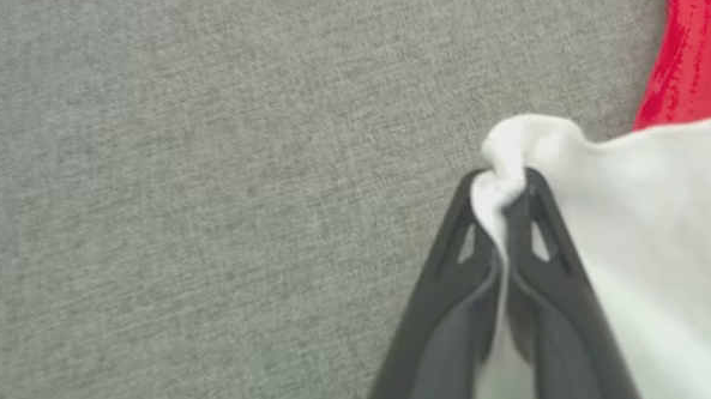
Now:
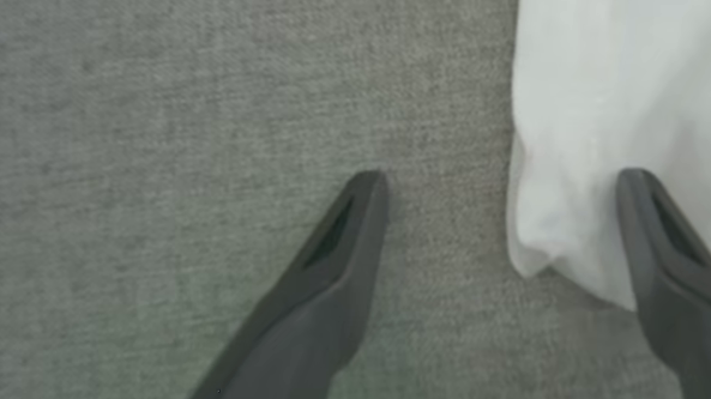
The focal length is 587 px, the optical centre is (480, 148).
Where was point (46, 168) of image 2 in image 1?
[230, 274]
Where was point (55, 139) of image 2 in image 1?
[235, 250]
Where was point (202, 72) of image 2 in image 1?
[341, 180]
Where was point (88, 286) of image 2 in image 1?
[278, 363]
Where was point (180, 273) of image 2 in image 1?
[350, 340]
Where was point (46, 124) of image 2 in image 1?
[225, 240]
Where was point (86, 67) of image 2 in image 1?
[251, 191]
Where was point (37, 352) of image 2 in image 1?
out of view
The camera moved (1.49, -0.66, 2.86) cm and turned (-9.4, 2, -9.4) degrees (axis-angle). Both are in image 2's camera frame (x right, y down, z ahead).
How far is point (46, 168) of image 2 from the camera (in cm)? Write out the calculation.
Match in image 1: (230, 274)
Lens distortion: too large to triangulate
Depth by eye ≈ 10.4 cm
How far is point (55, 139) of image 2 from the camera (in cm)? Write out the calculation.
Match in image 1: (235, 250)
Lens distortion: small
With the camera's turn undone = (235, 250) rotated by (9.4, -2, 9.4) degrees = (207, 111)
Parallax in x = 207 - 55 = 152 px
Pixels from centre = 207 - 480 = -273 px
Depth = (focal length * move right - pixels from centre * move ahead) / parallax = (587 * 1.49 - (-273) * 2.86) / 152 = (874.63 - (-780.78)) / 152 = 1655.41 / 152 = 10.9 cm
